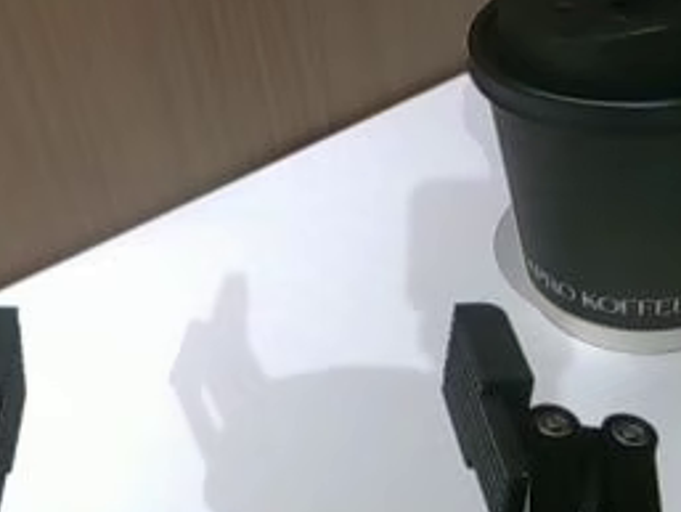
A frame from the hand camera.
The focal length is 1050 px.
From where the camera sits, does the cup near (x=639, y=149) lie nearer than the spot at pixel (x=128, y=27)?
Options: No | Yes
Yes

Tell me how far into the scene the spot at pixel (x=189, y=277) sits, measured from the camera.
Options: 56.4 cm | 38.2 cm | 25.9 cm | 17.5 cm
38.2 cm

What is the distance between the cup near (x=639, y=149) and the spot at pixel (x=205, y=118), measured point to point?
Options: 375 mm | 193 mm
193 mm

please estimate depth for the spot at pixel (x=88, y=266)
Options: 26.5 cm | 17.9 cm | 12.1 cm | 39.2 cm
39.2 cm

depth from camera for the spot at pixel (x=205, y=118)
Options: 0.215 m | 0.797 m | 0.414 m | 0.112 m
0.414 m

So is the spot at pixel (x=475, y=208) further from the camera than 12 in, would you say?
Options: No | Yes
Yes

